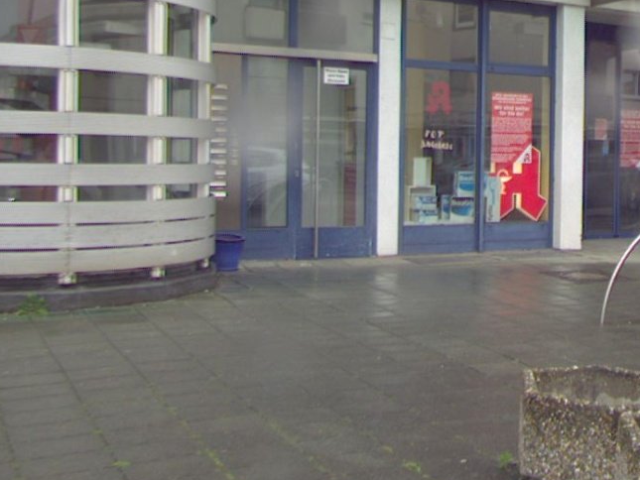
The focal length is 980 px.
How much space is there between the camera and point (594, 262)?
35.5ft

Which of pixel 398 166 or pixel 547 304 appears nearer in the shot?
pixel 547 304

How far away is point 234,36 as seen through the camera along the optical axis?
12222 mm

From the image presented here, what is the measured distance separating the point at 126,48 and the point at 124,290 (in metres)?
1.82

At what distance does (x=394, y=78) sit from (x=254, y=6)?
6.87ft

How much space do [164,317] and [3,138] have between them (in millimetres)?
2273

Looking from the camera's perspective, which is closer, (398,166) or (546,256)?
(546,256)

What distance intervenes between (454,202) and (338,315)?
183 inches

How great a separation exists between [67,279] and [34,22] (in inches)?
91.5

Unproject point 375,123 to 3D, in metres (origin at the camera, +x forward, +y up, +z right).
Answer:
(11.35, 1.28, 0.66)

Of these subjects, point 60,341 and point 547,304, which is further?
point 547,304

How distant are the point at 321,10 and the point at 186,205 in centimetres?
479

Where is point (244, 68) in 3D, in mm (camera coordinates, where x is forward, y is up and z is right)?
(10710, 1757, -768)

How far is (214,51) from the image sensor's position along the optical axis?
10.5m

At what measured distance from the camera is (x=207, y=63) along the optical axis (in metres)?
10.6

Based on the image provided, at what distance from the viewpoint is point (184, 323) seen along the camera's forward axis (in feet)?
24.2

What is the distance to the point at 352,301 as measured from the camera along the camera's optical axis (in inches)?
333

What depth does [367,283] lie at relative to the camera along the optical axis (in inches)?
369

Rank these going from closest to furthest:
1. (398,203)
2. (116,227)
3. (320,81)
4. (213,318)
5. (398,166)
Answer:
(213,318)
(116,227)
(320,81)
(398,203)
(398,166)

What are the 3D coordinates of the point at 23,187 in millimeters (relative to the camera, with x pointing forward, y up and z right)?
(9078, 446, -2482)

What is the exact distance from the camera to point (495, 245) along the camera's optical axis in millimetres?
12009

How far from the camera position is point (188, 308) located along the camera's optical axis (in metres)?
7.98

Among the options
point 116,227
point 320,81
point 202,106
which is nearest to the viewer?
point 116,227
